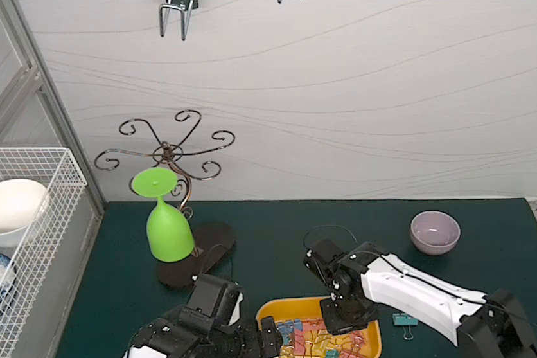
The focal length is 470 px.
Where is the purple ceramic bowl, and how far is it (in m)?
(434, 232), 1.147 m
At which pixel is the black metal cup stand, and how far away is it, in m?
(212, 241), 1.139 m
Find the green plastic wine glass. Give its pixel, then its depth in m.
(171, 238), 0.870 m
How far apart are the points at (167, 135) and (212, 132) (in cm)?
9.2
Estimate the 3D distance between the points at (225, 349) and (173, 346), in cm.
12.8
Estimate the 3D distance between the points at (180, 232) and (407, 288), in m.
0.448
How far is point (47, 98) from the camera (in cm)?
98.5
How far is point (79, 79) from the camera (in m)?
0.987
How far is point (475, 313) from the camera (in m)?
0.572
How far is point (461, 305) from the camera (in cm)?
58.8
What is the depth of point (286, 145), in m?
1.126
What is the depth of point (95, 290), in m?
1.072
